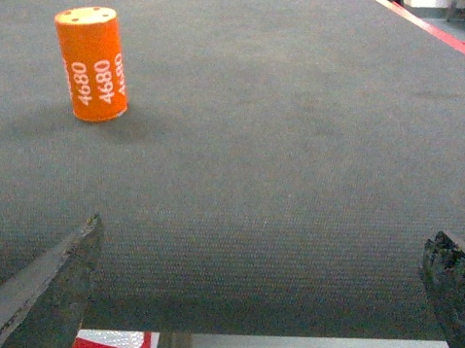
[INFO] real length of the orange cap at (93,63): 9.2cm
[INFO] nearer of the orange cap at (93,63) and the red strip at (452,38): the orange cap
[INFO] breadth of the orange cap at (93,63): 4.5cm
